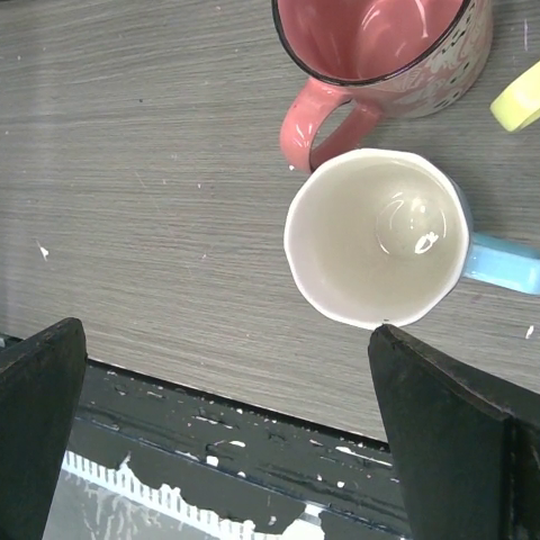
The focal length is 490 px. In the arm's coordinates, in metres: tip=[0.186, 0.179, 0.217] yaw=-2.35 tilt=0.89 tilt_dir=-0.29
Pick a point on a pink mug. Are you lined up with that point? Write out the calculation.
Pink mug: at (389, 53)
Spot straight below the gripper: (333, 292)
Error right in the image ~ 0.002 m
Error up in the image ~ 0.138 m
Image right, in the arm's axes = (cos(yaw), sin(yaw)) = (cos(-2.35), sin(-2.35)) = (-0.703, -0.711)
Image up, in the arm's axes = (-sin(yaw), cos(yaw)) = (0.711, -0.703)
Move = error right * image right + error up * image up = 0.002 * (-0.703, -0.711) + 0.138 * (0.711, -0.703) = (0.097, -0.098) m
New position = tip + move = (0.186, 0.179) + (0.097, -0.098) = (0.283, 0.081) m
Length of the move = sqrt(0.097**2 + (-0.098)**2) = 0.138 m
Lined up (within 0.02 m)? 0.138 >= 0.02, so no
